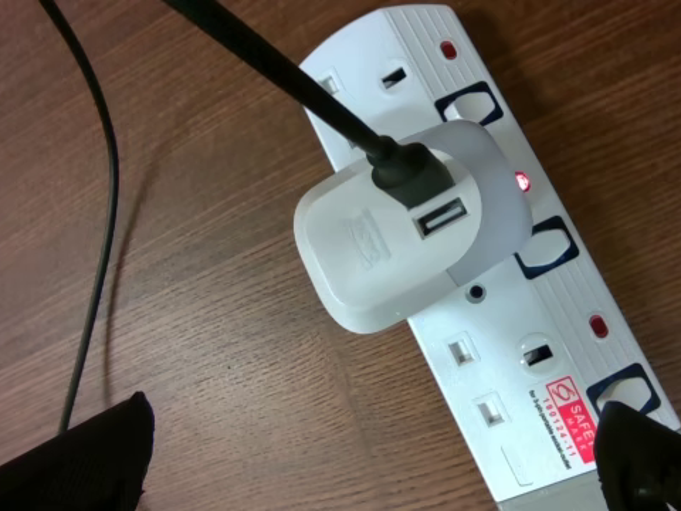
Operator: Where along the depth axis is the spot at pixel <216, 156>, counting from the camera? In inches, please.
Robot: about 8.8 inches
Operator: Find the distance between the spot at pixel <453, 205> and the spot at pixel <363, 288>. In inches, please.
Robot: about 1.4 inches
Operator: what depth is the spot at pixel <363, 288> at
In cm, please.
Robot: about 13.6 centimeters
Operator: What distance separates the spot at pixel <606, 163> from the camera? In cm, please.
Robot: about 16.1 centimeters
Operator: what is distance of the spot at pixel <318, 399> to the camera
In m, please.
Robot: about 0.202 meters
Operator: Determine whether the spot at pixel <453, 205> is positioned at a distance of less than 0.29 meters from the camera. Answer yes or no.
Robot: yes
